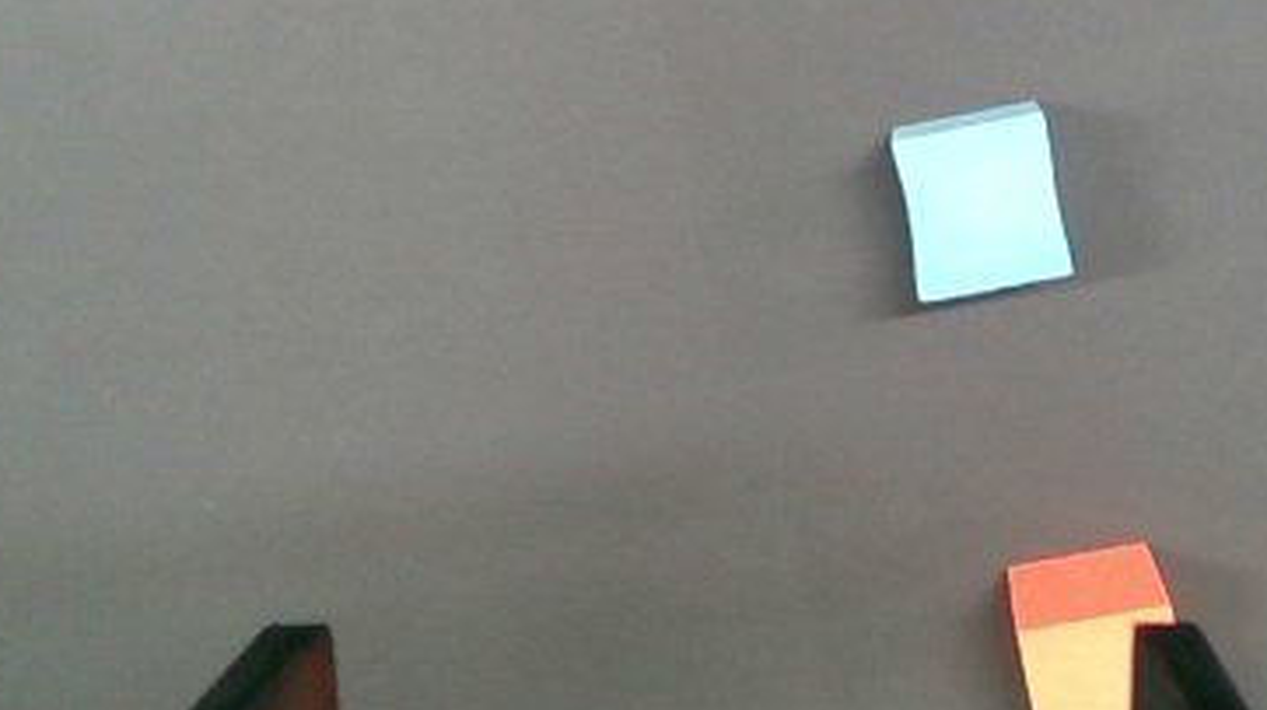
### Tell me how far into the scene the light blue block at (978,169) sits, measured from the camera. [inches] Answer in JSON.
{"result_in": 19.5}

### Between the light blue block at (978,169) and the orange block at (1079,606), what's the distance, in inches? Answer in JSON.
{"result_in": 7.3}

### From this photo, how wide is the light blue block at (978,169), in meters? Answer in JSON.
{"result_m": 0.055}

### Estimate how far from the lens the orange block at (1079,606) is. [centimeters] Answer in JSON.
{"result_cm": 53.8}

